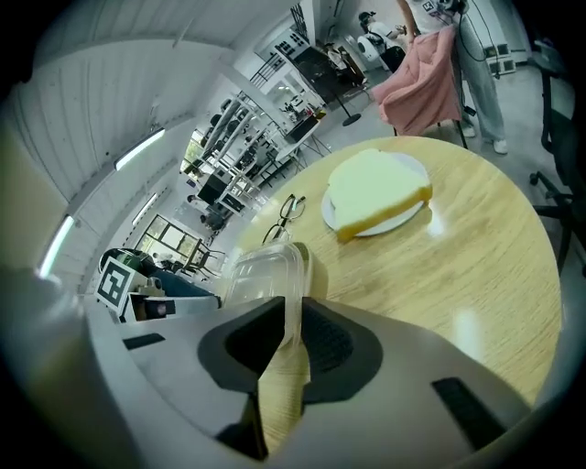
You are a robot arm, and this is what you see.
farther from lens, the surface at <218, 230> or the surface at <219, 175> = surface at <218, 230>
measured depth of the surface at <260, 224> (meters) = 0.40
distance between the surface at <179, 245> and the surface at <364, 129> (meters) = 7.25
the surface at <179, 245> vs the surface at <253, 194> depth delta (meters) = 1.04
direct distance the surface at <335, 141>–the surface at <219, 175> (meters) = 2.60
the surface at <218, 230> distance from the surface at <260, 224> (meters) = 5.64
